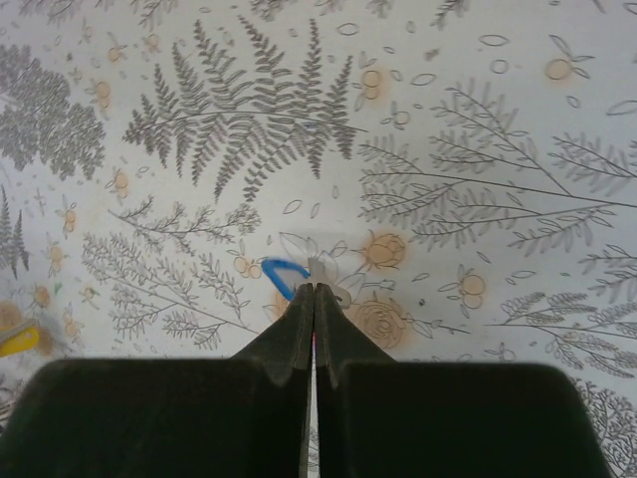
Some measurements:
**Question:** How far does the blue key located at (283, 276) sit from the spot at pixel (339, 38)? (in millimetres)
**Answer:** approx. 127 mm

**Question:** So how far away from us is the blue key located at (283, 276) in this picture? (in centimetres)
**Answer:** approx. 22.3 cm

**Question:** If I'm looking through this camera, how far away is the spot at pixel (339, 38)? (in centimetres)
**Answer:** approx. 18.9 cm

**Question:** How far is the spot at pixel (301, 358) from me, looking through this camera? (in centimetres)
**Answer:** approx. 8.0 cm

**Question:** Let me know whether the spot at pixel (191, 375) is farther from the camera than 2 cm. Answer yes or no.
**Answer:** yes

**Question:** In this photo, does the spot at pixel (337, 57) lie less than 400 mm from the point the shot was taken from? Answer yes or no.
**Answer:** yes

